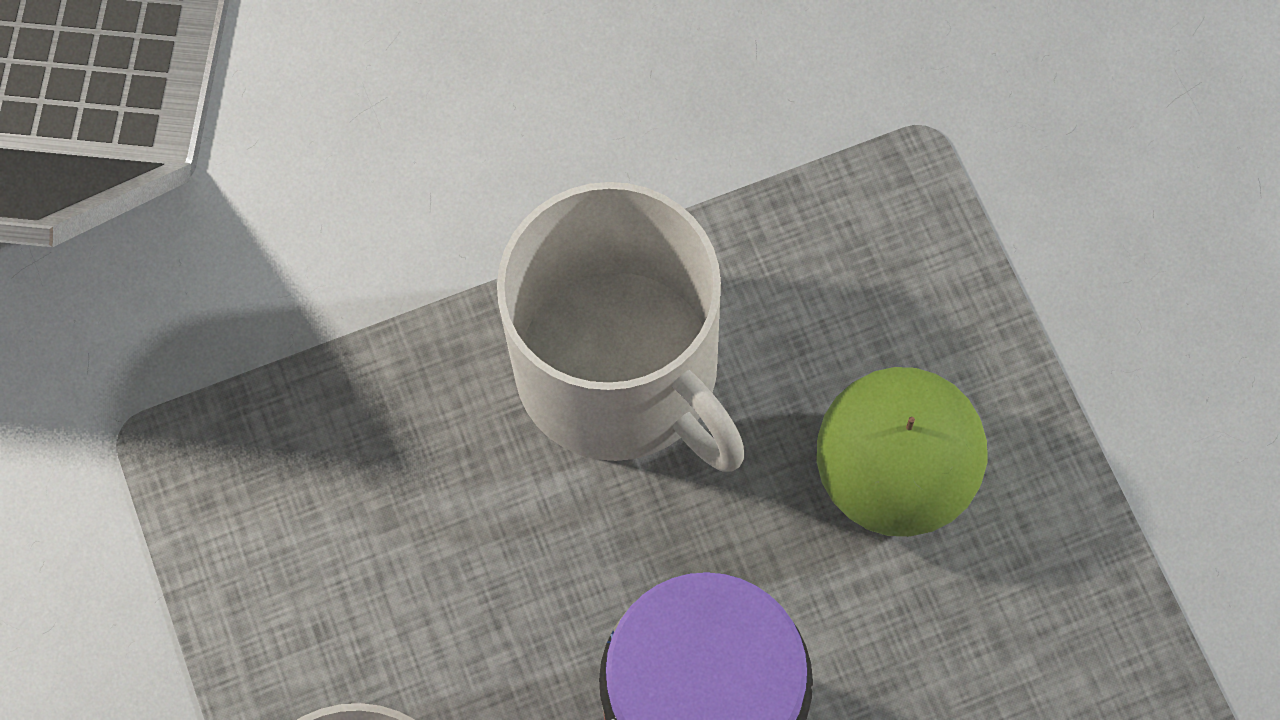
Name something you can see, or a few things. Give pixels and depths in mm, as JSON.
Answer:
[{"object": "mug", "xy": [617, 321], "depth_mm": 957}]

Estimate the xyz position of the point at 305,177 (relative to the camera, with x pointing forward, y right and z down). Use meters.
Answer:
(0.990, -0.153, -0.084)

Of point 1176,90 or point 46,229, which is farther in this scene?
point 1176,90

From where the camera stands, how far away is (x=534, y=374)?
2.851 ft

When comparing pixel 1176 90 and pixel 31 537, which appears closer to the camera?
pixel 31 537

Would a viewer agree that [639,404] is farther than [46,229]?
Yes

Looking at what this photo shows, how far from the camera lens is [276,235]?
38.59 inches

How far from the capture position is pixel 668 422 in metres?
0.91

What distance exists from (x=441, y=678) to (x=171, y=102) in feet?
0.97

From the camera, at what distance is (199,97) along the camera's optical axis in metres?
0.99

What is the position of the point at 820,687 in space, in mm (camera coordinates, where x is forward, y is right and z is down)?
(903, 76, 137)

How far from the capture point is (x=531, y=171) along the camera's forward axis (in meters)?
0.99

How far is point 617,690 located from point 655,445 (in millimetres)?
180

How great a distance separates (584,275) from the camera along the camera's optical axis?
96.2 cm

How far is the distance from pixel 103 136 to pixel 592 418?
0.906 feet

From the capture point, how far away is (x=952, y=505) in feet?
2.89

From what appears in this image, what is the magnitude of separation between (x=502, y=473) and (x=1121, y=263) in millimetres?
292

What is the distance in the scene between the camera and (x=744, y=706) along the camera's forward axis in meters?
0.77
